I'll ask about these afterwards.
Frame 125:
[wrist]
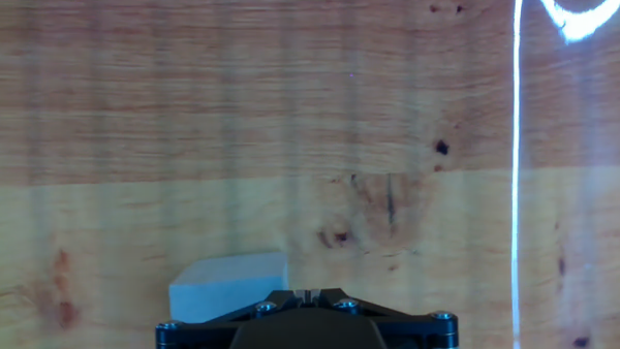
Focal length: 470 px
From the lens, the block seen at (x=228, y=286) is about 23.8 centimeters away.
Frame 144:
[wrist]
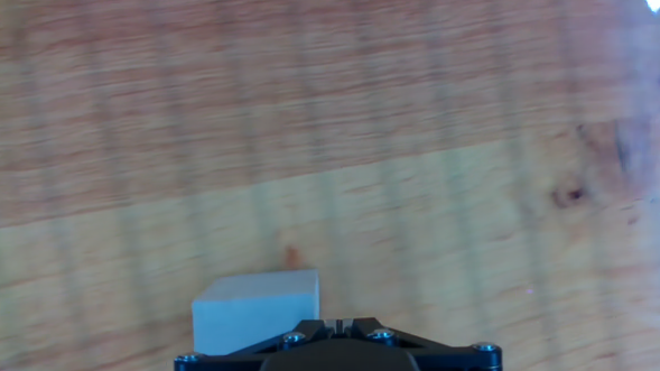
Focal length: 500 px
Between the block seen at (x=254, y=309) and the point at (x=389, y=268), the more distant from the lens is the point at (x=389, y=268).
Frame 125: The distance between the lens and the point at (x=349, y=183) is 31.1 centimeters.
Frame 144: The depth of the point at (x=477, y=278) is 31.3 centimeters.
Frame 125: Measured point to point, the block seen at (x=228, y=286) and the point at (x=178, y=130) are 11.5 centimeters apart.
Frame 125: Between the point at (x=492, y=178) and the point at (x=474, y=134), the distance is 3.2 centimeters.
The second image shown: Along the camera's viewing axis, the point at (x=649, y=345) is 31.5 centimeters out.
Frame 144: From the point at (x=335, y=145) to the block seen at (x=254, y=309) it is 11.7 centimeters.
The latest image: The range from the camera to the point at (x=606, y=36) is 31.1 centimeters.
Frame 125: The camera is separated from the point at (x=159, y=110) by 30.1 centimeters.
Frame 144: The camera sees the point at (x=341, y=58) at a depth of 30.9 centimeters.
